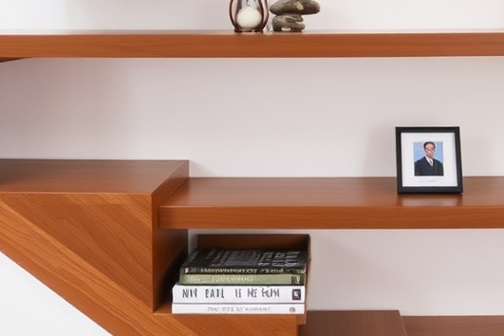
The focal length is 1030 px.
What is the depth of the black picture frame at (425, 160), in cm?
224.4
